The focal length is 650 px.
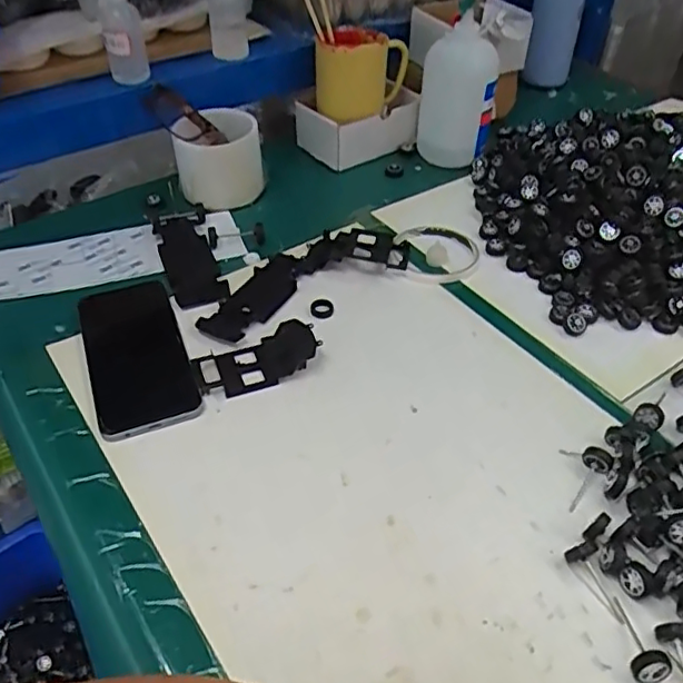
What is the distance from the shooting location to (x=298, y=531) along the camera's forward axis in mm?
413

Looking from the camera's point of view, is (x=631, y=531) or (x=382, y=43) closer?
(x=631, y=531)

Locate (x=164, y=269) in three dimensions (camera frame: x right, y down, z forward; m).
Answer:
(-0.166, -0.067, 0.606)

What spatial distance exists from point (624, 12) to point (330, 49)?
60.2 centimetres

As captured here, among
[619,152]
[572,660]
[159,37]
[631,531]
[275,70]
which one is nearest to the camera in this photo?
[572,660]

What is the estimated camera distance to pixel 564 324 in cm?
54.2

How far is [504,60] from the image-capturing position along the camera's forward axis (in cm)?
76.7

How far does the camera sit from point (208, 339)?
0.532 meters

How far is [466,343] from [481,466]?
0.399 feet

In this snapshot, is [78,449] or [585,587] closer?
[585,587]

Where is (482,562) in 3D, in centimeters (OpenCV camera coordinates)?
(8.6, 13.4, 39.4)

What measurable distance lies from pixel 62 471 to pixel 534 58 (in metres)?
0.759

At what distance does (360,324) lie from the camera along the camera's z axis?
1.776ft

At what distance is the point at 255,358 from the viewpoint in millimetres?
520

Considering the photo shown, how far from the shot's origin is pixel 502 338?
546 mm

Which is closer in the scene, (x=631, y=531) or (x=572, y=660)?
(x=572, y=660)

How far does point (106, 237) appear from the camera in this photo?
63.7 centimetres

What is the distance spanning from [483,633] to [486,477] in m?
0.108

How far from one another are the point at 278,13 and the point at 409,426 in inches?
22.16

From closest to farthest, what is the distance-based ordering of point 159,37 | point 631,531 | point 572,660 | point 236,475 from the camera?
point 572,660, point 631,531, point 236,475, point 159,37

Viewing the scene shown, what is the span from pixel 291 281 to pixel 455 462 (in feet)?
0.741

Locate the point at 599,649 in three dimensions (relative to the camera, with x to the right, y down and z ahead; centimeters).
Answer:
(14.2, 17.0, 35.8)

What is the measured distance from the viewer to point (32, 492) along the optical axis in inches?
18.18
